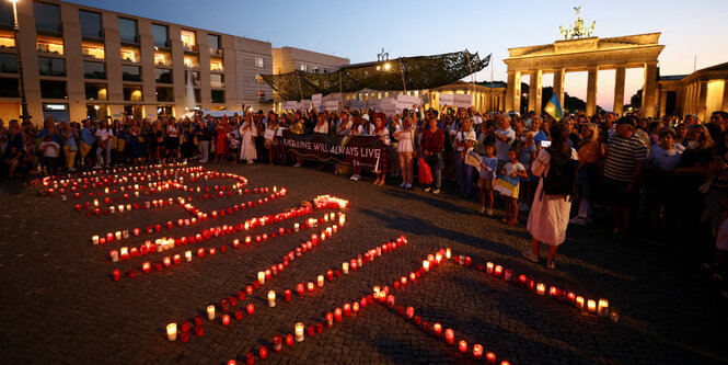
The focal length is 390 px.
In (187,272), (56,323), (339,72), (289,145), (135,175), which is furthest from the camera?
(339,72)

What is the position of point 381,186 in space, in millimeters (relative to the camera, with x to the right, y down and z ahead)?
(543, 136, 12117)

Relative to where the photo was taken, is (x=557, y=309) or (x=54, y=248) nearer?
(x=557, y=309)

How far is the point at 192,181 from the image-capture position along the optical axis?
12953 millimetres

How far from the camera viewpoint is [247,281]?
5.26m

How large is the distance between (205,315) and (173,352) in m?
0.72

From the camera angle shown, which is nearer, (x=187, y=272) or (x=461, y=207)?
(x=187, y=272)

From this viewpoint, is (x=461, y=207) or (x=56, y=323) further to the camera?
(x=461, y=207)

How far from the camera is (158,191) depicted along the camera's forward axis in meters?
11.4

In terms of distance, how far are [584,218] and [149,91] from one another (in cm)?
5864

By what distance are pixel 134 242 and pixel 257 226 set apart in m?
2.15

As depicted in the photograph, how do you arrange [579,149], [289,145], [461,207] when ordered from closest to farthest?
[579,149] < [461,207] < [289,145]

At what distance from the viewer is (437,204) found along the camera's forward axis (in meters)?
9.74

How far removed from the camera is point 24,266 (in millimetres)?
5676

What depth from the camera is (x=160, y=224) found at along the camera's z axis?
26.3 feet

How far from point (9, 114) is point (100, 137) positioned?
42.7 metres

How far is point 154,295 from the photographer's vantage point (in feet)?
15.8

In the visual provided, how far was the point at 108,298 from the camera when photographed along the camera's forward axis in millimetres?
4707

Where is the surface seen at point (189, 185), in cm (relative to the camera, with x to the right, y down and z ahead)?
(-544, 10, 1220)

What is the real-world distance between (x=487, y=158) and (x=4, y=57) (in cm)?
5703

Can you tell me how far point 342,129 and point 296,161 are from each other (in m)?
3.25

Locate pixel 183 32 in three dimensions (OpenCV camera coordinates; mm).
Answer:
(-27794, -23077, 60125)

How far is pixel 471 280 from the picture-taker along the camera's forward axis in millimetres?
5375
